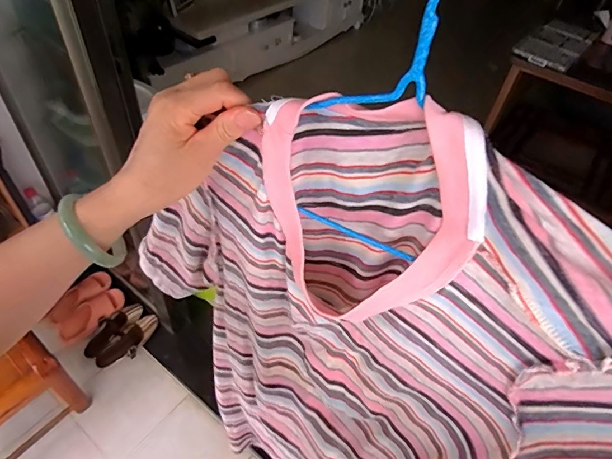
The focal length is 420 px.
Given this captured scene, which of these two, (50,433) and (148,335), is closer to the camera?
(50,433)

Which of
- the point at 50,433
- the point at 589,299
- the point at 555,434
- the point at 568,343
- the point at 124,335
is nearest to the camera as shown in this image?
the point at 589,299

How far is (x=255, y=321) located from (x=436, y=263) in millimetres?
243

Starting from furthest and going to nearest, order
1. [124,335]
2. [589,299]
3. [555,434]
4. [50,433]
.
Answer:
[124,335], [50,433], [555,434], [589,299]

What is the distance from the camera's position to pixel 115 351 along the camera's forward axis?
1.459 meters

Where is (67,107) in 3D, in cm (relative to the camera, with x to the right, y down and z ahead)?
(-78.8, -40.3, 137.9)

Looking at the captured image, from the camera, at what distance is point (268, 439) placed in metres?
0.554

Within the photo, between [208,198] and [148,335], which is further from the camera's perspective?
[148,335]

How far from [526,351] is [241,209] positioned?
23.9 cm

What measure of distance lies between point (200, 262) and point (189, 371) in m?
1.121

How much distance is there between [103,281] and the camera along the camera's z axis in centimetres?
160.9

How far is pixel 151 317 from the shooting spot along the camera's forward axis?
1.539 m

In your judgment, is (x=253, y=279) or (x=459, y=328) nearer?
(x=459, y=328)

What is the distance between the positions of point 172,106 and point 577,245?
267 millimetres

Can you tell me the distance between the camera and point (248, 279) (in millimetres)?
411

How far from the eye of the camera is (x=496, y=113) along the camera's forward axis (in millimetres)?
2015

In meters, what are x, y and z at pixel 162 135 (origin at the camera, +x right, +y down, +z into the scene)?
(-0.103, -0.067, 0.299)

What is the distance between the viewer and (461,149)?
22.0 centimetres

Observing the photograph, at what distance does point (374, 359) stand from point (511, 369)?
125 millimetres

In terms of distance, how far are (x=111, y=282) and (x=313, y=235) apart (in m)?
1.467

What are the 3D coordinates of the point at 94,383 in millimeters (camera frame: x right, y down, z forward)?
(-719, 523, 1413)

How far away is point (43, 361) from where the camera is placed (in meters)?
1.176

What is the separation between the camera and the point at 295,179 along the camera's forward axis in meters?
0.333
